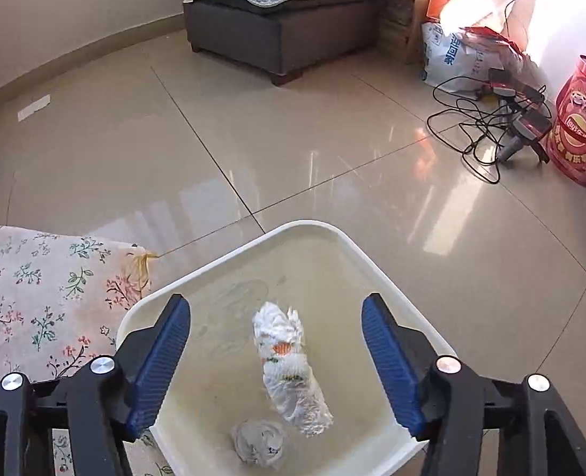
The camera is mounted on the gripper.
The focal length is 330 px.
> Estimate the camera's range to the crumpled grey wad at [260, 441].
35.5 centimeters.
> Less than 50 centimeters from the camera: is that where the rolled white printed tissue at [291, 367] is?
Yes.
> Quick one: the cream plastic bin at [363, 265] nearer the lens than the spot at [159, 180]?
Yes.
> Which of these two is further from the camera: the spot at [23, 312], the spot at [268, 299]?
The spot at [268, 299].
> Tell me how far it is between the crumpled grey wad at [260, 441] and the spot at [126, 257].
27.5 centimeters.
> Estimate how far the rolled white printed tissue at [291, 367] lies from the cream plastic bin at [363, 265] in the physical scene.
12.0 centimeters.
